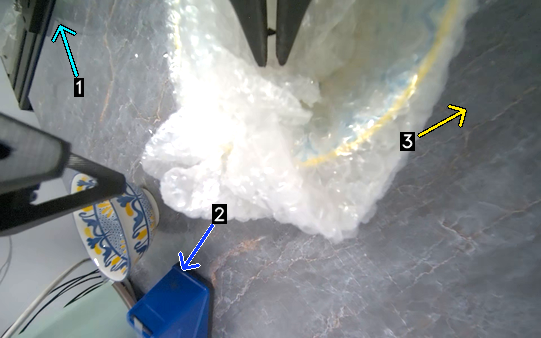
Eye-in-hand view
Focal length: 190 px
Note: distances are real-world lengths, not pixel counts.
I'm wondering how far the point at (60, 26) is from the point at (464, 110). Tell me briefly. approx 0.478 metres
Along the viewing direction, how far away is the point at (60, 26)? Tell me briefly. Somewhere near 0.277 metres.
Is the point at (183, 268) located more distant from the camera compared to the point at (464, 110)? Yes.
